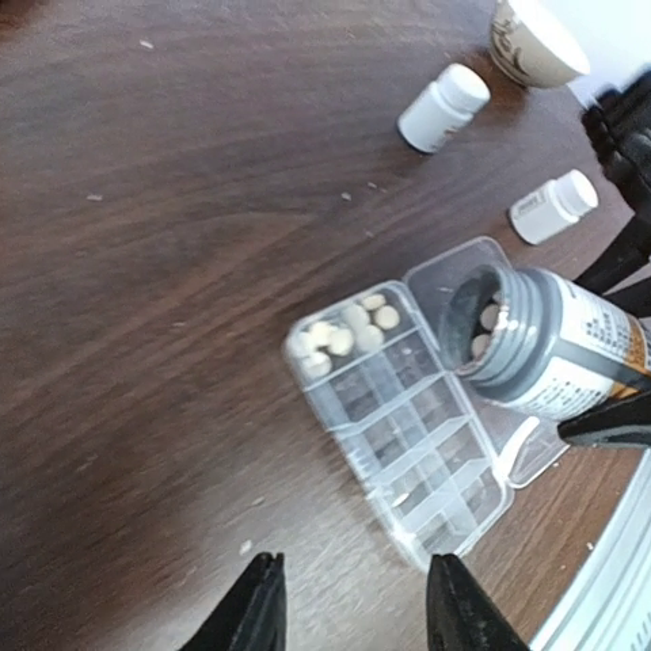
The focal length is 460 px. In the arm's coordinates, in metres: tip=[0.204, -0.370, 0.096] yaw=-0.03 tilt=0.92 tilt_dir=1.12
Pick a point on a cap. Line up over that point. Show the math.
Cap: at (463, 87)
Where the gripper would land: (252, 547)
Offset right in the picture ≈ 0.082 m
Offset up in the picture ≈ 0.243 m
Picture right, in the arm's axes = (cos(yaw), sin(yaw)) = (cos(-0.03), sin(-0.03)) = (1.000, -0.030)
Picture up, in the arm's axes = (-sin(yaw), cos(yaw)) = (0.030, 1.000)
Move = offset right * picture right + offset up * picture up = 0.082 * (1.000, -0.030) + 0.243 * (0.030, 1.000) = (0.089, 0.241) m
Goal = tip + move = (0.204, -0.370) + (0.089, 0.241) = (0.293, -0.129) m
Distance to move = sqrt(0.089^2 + 0.241^2) = 0.257 m
Lined up to begin with (within 0.02 m)? 0.257 >= 0.02, so no
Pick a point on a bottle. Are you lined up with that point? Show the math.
Bottle: at (555, 206)
Where the gripper would land: (252, 547)
Offset right in the picture ≈ 0.172 m
Offset up in the picture ≈ 0.202 m
Picture right, in the arm's axes = (cos(yaw), sin(yaw)) = (cos(-0.03), sin(-0.03)) = (1.000, -0.030)
Picture up, in the arm's axes = (-sin(yaw), cos(yaw)) = (0.030, 1.000)
Move = offset right * picture right + offset up * picture up = 0.172 * (1.000, -0.030) + 0.202 * (0.030, 1.000) = (0.178, 0.197) m
Goal = tip + move = (0.204, -0.370) + (0.178, 0.197) = (0.382, -0.173) m
Distance to move = sqrt(0.178^2 + 0.197^2) = 0.266 m
Lined up (within 0.02 m)? 0.266 >= 0.02, so no
